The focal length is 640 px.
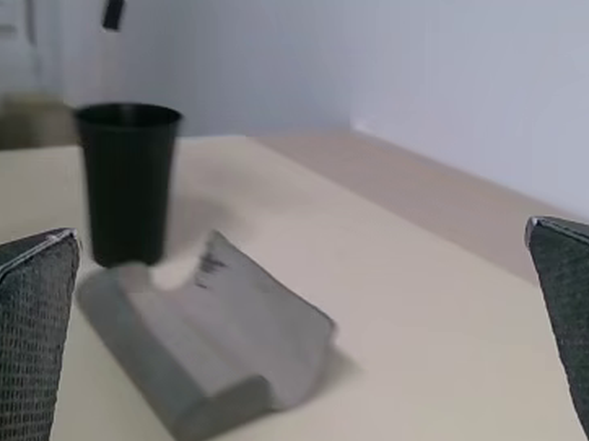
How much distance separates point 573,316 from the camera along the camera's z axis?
0.091 meters

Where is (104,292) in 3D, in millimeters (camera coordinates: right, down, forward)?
(-120, 46, 400)

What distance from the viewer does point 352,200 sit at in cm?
68.9

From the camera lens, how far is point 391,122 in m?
0.832

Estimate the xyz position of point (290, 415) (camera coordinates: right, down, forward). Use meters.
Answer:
(-0.002, 0.106, 0.349)

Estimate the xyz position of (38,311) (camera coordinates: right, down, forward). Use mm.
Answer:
(-33, 12, 81)

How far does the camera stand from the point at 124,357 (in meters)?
0.362

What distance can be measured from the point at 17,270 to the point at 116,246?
0.409m

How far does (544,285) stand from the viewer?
9.9 cm

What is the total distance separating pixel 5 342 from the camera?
70 millimetres

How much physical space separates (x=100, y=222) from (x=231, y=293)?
0.117 meters

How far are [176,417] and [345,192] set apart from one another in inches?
17.09

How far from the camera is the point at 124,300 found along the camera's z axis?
0.397 meters

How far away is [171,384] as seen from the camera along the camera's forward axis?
326mm

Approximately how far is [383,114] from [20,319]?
792 millimetres

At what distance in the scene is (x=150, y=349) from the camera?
350 mm

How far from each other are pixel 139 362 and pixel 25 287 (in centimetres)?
28.7
